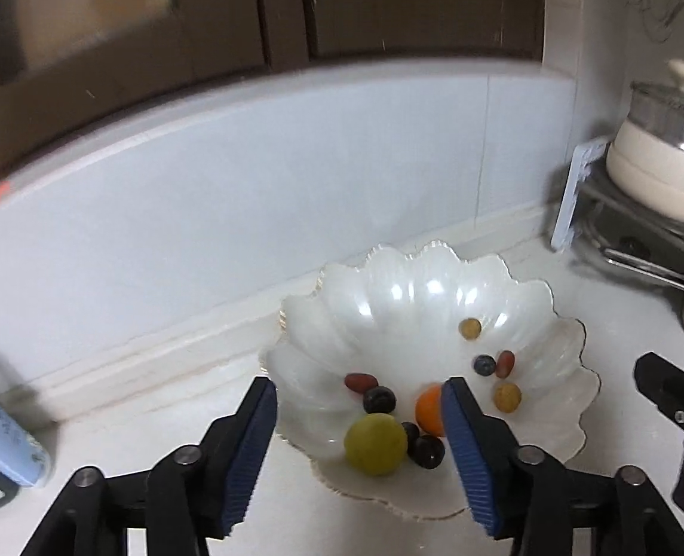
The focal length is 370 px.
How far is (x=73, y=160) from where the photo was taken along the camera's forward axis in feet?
0.757

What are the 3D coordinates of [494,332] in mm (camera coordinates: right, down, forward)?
(159, 56, 357)

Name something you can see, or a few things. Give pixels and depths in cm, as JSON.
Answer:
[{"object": "scalloped white bowl", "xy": [398, 298], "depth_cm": 39.4}]

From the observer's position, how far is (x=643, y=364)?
0.114 meters

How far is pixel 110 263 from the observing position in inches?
11.15

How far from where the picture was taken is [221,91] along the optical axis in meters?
0.296

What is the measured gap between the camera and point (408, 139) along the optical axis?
34.6cm

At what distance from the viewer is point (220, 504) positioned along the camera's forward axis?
64 millimetres

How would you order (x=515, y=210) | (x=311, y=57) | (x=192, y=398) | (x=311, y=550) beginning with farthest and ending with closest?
(x=515, y=210) > (x=192, y=398) > (x=311, y=57) > (x=311, y=550)

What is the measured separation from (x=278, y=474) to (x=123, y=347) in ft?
0.675

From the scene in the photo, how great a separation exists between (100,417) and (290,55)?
433 mm

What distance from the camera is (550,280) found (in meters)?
0.438

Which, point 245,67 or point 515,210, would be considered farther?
point 515,210

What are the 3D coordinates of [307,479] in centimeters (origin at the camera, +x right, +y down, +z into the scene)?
(-3.1, 17.0, 27.8)

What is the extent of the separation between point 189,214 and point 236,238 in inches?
2.05

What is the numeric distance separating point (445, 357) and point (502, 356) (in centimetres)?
5.7

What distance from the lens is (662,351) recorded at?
1.047ft

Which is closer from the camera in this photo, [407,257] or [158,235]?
[158,235]
